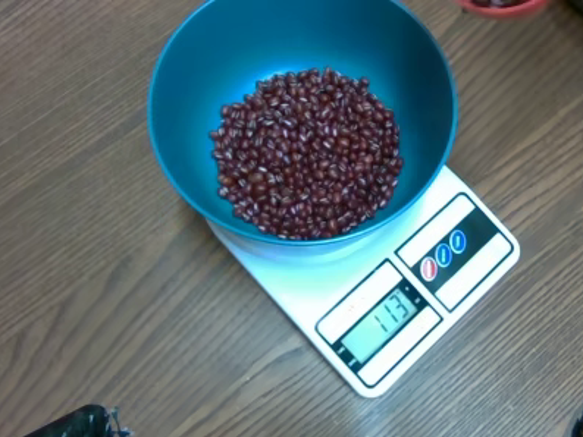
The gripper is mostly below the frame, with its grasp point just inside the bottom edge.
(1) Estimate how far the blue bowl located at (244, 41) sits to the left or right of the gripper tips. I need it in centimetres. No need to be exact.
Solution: 7 cm left
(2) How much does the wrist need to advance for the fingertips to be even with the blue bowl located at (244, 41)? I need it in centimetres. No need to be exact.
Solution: 26 cm
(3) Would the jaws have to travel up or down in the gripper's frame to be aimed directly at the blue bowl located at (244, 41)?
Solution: up
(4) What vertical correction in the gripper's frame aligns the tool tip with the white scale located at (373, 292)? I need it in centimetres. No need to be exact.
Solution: 8 cm down
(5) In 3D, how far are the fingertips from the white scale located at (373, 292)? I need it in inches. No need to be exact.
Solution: 9 in
